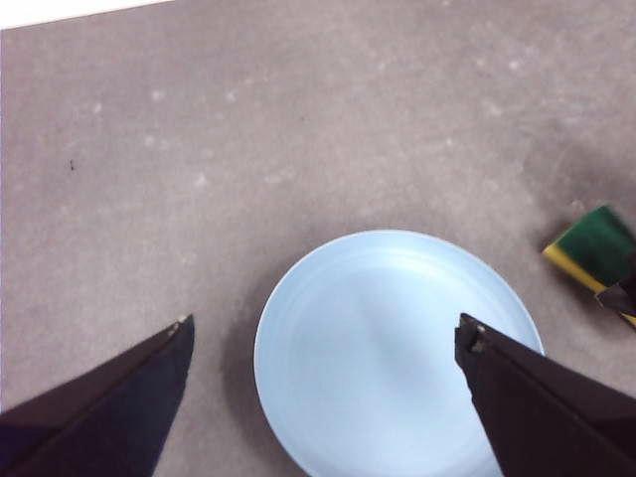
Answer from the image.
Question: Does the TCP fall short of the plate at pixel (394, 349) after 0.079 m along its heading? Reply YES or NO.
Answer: YES.

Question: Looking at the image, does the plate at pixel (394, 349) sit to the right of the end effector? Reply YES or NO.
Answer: YES.

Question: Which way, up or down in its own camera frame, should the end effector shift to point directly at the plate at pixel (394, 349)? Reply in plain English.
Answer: Shift down, then it points at the plate at pixel (394, 349).

